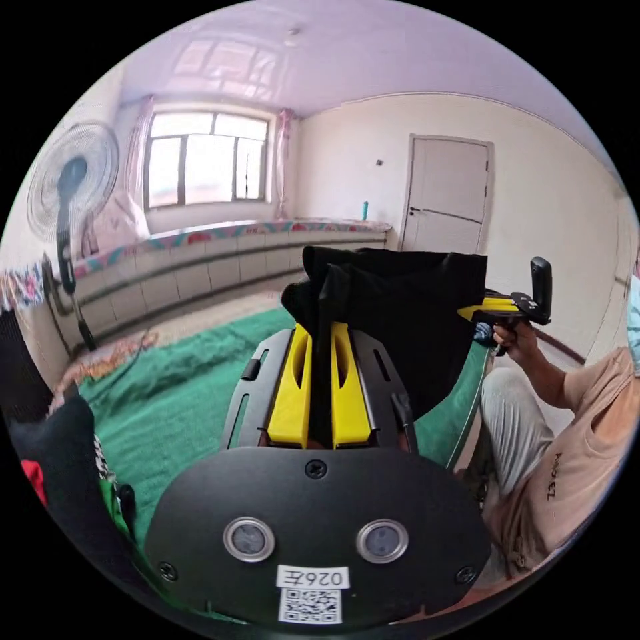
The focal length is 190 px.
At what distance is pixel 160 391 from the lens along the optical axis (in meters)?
0.473

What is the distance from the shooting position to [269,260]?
1664 mm

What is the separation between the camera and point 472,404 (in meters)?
0.475

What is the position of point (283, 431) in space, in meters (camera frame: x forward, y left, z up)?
(0.063, 0.015, -0.039)

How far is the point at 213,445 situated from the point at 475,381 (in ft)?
2.889

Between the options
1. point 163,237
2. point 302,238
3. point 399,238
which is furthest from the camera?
point 399,238

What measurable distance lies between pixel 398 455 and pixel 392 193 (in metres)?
3.507

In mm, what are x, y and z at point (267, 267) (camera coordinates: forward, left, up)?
(1680, 533, 563)

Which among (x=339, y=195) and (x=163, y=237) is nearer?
(x=163, y=237)

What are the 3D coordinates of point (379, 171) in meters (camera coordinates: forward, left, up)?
(2.457, -0.954, 2.622)

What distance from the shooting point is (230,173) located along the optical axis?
270.6cm

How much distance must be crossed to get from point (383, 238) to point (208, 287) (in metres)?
2.740

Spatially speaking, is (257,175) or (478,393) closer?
(478,393)

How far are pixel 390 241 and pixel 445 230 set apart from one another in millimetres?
952

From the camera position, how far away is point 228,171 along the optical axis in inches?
104.25

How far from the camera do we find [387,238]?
2930 mm

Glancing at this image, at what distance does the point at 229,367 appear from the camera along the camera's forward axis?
2.012 feet

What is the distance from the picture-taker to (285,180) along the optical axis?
3.257 m

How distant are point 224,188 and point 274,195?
1.083 m

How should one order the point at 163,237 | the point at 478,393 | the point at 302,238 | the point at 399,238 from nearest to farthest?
the point at 478,393, the point at 163,237, the point at 302,238, the point at 399,238

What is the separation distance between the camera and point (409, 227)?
2.587 meters

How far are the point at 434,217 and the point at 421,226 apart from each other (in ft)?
0.821
